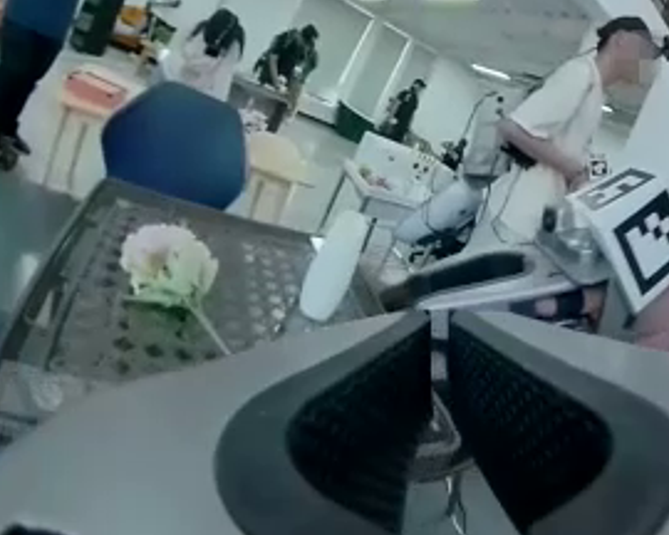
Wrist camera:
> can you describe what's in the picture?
a gripper with dark ribbed pads is in front of a dark table holding a pale flower and a white bottle-like object, with a blue chair and several people in the room behind.
> Camera-wise, point 268,149 or the flowers located at 167,263, which is closer?
The flowers located at 167,263.
> what is distance of point 189,115 to the camera
[inches]
About 44 inches.
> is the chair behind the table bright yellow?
no, it's blue
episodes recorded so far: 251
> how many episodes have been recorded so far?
251 episodes
> Compute the norm of the vector from point 135,278 to the flowers located at 167,263. [inches]
About 2 inches.
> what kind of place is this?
an indoor lab or workshop
